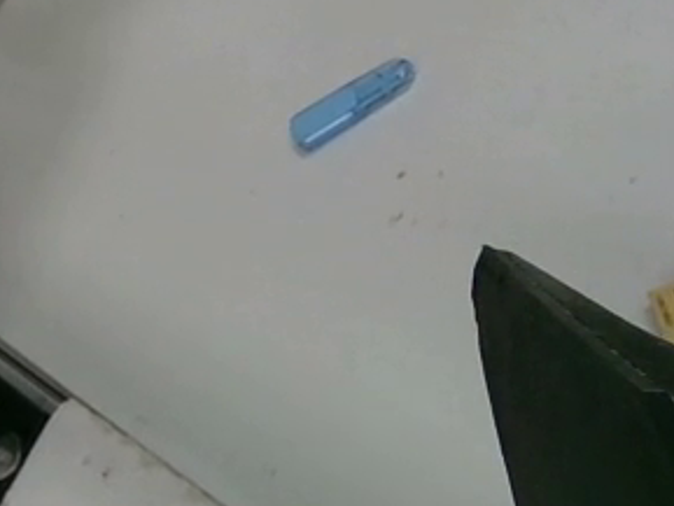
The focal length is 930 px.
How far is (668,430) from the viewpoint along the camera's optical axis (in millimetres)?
84

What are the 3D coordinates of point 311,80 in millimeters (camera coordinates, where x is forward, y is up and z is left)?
(599, 113, 17)

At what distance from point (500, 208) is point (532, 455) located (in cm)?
37.5

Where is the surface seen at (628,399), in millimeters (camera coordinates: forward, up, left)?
(92, -14, -27)

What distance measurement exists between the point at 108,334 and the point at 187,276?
0.223ft

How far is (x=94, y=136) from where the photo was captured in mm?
696

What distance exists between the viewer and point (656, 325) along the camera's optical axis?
0.42 meters

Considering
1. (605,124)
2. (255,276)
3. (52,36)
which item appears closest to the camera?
(605,124)

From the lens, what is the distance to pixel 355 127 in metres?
0.56

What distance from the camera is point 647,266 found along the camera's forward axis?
0.44m

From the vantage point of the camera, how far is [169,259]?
1.967ft

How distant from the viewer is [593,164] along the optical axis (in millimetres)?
474

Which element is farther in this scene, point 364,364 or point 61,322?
point 61,322

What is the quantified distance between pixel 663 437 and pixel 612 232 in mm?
385

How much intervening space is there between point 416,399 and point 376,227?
0.10 m

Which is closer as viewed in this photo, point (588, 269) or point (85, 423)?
point (588, 269)

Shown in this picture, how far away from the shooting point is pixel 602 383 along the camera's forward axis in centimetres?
9.8

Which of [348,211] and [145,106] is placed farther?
[145,106]

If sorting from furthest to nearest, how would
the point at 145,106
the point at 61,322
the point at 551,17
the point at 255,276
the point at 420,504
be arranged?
the point at 145,106 → the point at 61,322 → the point at 255,276 → the point at 551,17 → the point at 420,504

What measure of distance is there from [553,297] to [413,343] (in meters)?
0.36

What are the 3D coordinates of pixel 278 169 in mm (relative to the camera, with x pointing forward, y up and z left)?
(583, 54, 37)

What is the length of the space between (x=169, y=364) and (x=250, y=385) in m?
0.07

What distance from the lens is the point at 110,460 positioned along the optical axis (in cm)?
55.5
